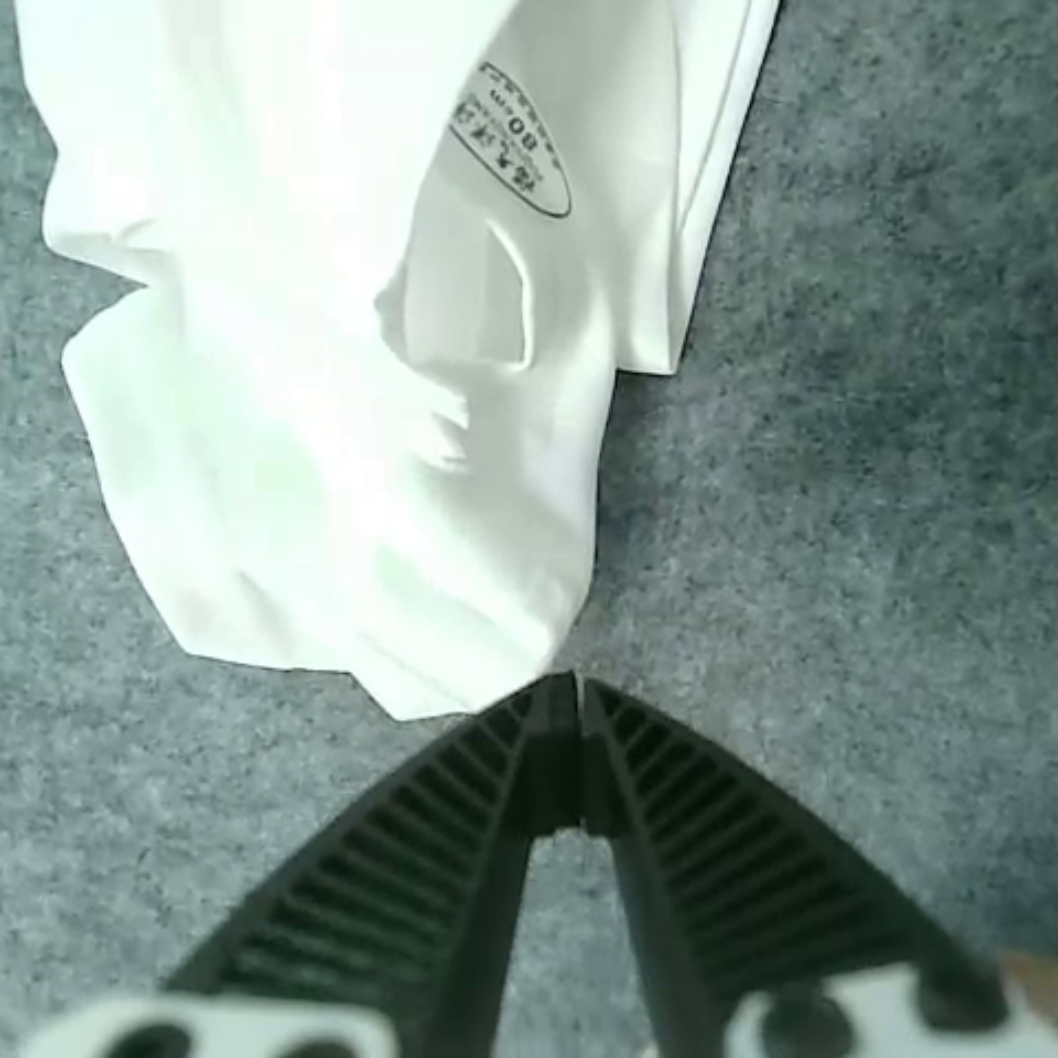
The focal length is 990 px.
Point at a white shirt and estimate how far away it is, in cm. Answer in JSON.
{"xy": [358, 331], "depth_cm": 13.8}
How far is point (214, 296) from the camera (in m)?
0.15
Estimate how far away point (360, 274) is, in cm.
13.3
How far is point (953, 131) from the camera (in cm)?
18.6
